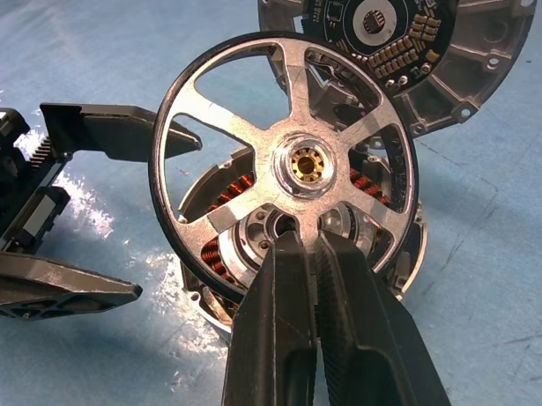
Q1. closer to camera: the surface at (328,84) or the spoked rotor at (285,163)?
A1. The spoked rotor at (285,163)

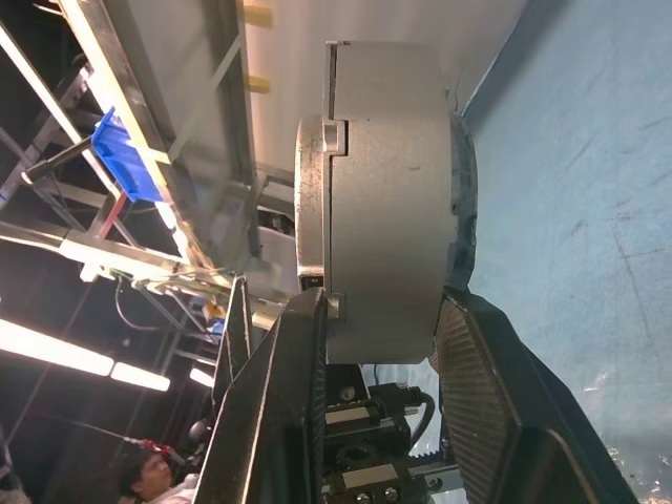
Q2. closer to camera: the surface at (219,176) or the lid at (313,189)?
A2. The lid at (313,189)

